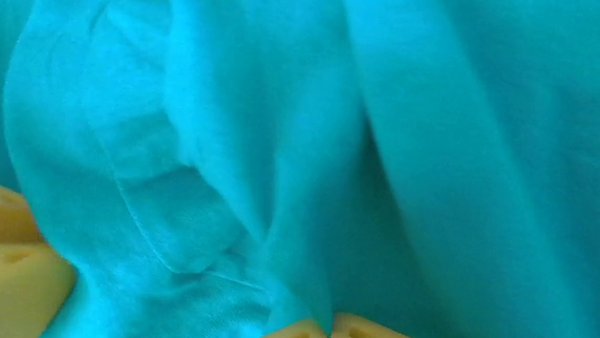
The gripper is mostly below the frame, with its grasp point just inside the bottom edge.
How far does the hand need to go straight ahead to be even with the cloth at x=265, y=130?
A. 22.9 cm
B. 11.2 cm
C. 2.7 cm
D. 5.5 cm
C
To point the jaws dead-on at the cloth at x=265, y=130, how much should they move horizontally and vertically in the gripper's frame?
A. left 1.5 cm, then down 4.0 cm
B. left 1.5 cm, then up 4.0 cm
B
